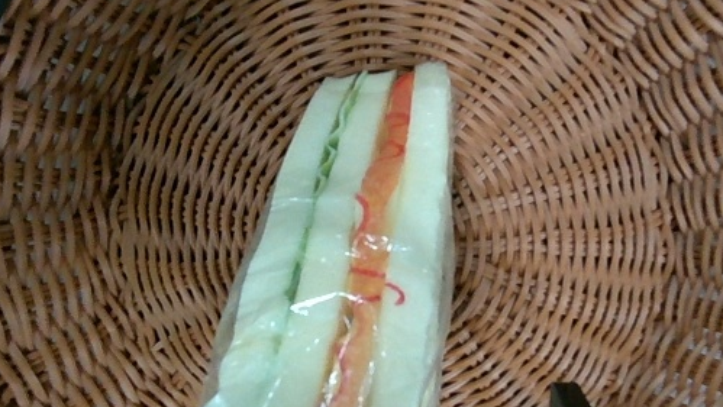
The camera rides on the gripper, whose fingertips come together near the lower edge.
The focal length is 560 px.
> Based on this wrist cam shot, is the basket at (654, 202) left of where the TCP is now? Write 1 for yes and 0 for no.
0
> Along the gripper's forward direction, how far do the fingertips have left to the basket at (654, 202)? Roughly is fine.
Approximately 0.06 meters.
